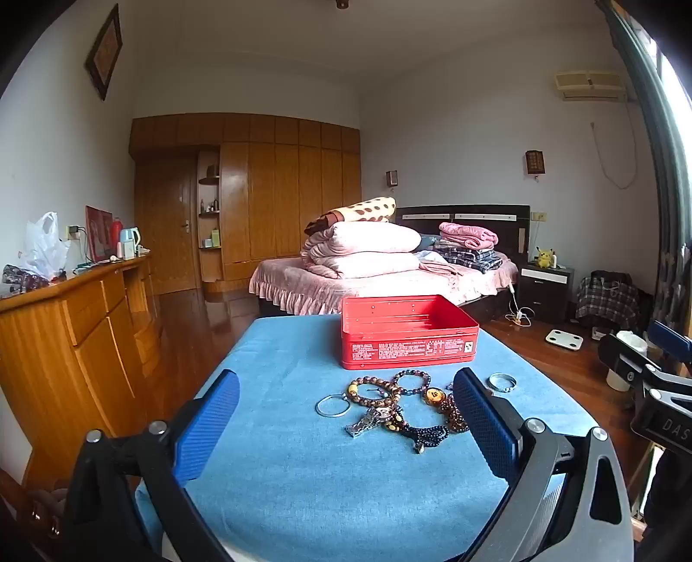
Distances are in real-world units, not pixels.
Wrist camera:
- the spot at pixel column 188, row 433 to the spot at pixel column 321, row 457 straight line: 0.2 m
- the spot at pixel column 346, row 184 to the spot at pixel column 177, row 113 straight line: 2.9 m
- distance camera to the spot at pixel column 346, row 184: 4.1 m
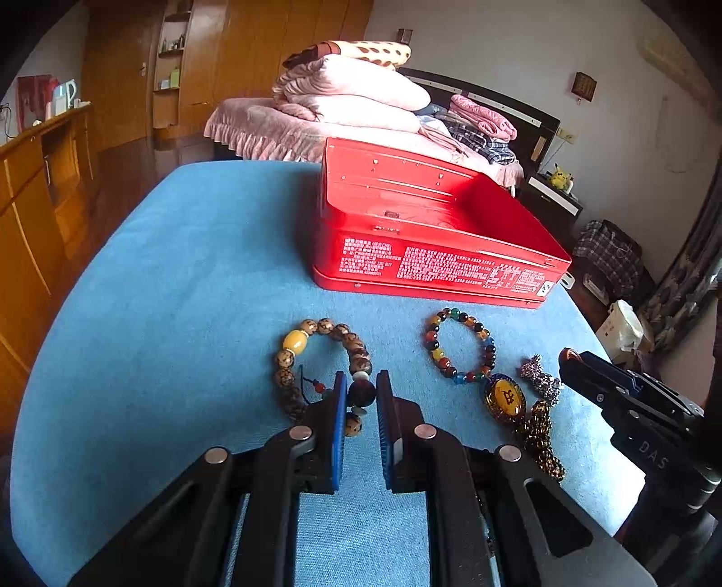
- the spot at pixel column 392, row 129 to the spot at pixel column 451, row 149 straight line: 0.3 m
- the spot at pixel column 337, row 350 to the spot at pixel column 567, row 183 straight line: 2.3 m
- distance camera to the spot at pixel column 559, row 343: 0.2 m
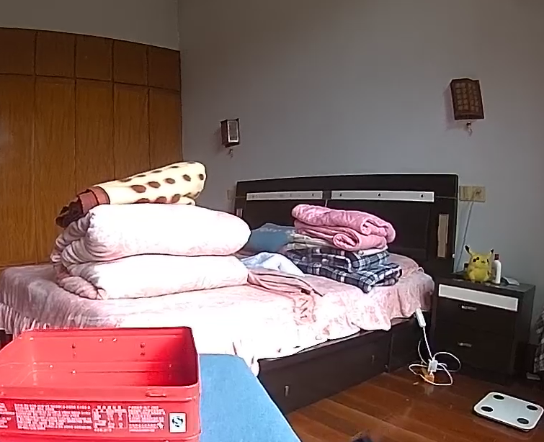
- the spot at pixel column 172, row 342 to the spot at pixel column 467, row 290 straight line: 1.9 m
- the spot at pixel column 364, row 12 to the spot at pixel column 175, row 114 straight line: 2.3 m
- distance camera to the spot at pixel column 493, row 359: 2.0 m
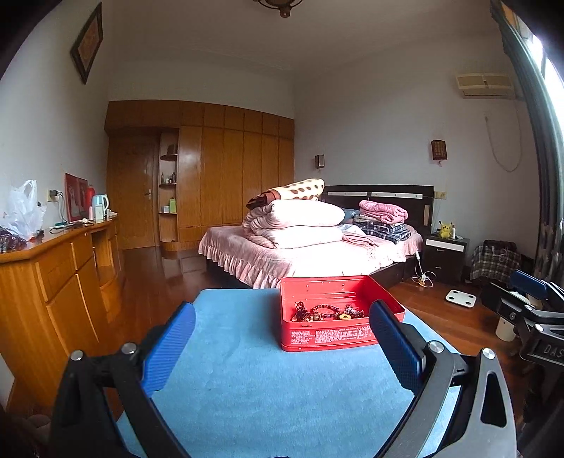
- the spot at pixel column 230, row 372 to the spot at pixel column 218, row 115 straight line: 3.9 m
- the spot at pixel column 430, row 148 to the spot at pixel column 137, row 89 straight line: 4.5 m
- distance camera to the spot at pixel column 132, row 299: 1.6 m
